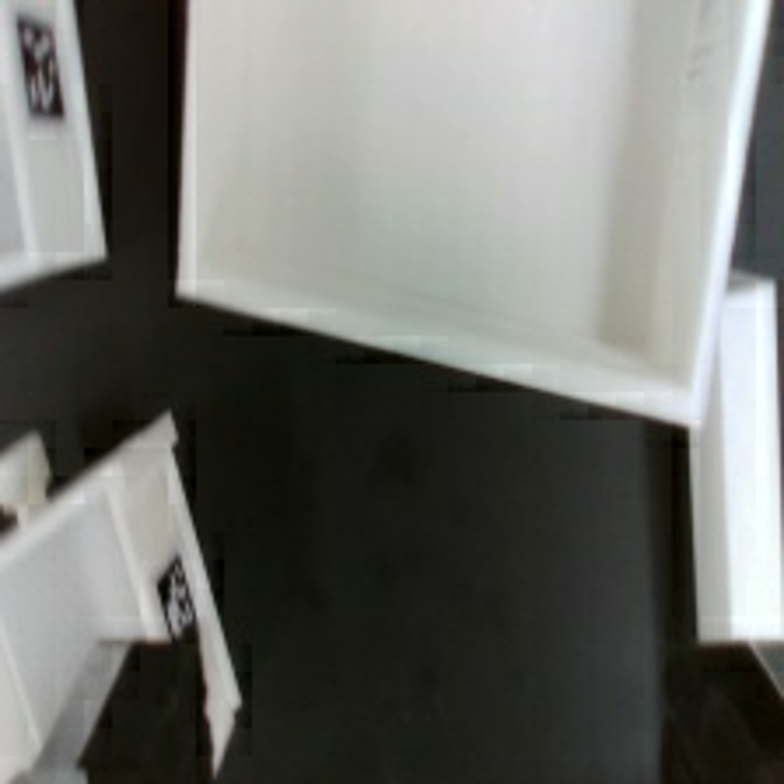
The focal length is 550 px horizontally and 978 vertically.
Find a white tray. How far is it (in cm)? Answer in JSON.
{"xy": [540, 194], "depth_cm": 14.0}
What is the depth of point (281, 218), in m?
0.15
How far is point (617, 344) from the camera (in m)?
0.14
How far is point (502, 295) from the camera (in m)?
0.14
